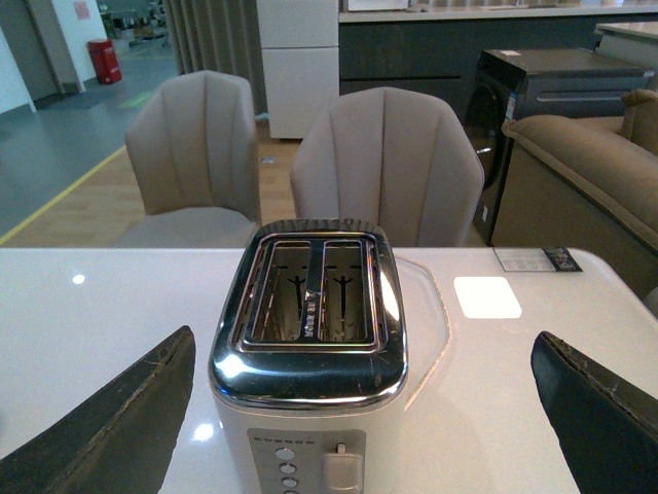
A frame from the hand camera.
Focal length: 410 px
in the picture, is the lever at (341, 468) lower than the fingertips yes
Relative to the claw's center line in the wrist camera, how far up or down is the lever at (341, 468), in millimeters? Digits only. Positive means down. 217
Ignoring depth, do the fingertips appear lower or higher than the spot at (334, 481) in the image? higher
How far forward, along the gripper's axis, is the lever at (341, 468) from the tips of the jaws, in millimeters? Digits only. 103
